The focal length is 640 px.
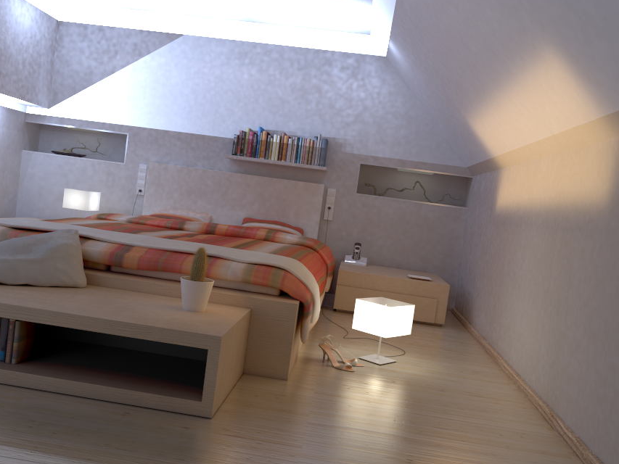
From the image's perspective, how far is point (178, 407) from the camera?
2326 millimetres

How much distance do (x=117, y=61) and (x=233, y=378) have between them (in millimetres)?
4272

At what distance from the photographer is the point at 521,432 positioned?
8.71 feet

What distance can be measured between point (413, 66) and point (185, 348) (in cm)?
316

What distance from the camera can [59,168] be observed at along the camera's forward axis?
6.11m

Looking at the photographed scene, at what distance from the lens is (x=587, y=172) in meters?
2.86

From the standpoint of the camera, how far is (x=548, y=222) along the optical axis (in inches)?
131

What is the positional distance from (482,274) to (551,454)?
2428 mm

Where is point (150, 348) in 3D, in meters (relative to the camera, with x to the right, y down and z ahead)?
(-0.72, 0.53, 2.89)

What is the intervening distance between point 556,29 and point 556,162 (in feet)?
3.40

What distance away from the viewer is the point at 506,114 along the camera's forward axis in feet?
12.2

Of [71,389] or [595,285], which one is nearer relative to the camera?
[71,389]

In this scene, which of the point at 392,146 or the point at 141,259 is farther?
the point at 392,146

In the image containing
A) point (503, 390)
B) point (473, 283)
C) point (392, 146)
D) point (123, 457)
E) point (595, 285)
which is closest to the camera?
point (123, 457)

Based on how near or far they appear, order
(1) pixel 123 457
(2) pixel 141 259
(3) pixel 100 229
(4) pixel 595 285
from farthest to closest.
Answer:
1. (3) pixel 100 229
2. (2) pixel 141 259
3. (4) pixel 595 285
4. (1) pixel 123 457

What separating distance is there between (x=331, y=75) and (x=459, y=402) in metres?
3.69

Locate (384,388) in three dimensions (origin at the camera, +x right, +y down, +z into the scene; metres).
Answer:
(0.35, 0.74, 3.03)

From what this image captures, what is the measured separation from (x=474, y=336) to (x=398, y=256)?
4.66 ft

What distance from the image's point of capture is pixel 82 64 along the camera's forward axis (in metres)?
6.06

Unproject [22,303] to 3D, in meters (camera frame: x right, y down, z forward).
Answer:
(-1.08, 0.27, 2.40)

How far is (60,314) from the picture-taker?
2.35m

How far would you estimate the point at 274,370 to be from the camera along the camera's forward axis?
2946 millimetres

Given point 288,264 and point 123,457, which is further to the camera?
point 288,264
